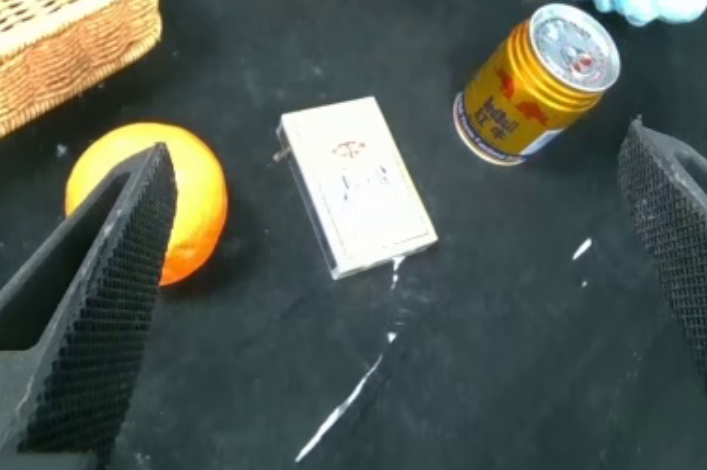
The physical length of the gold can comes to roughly 4.2 inches.
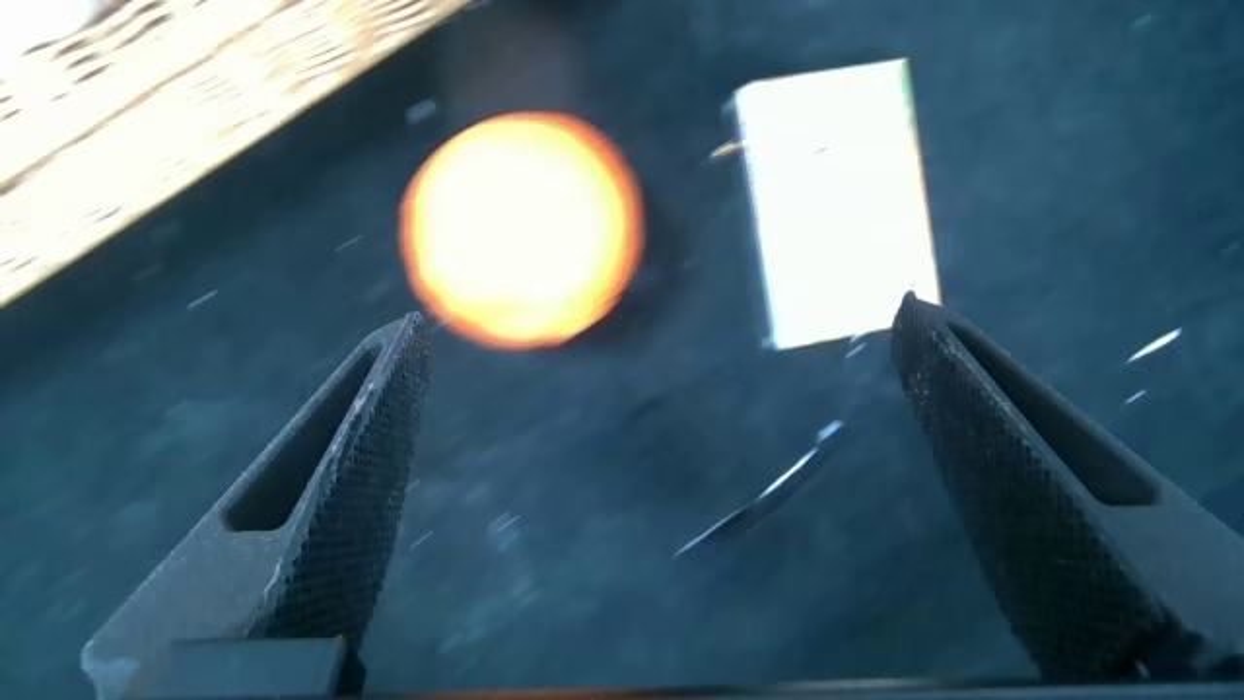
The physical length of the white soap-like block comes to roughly 3.8 inches.
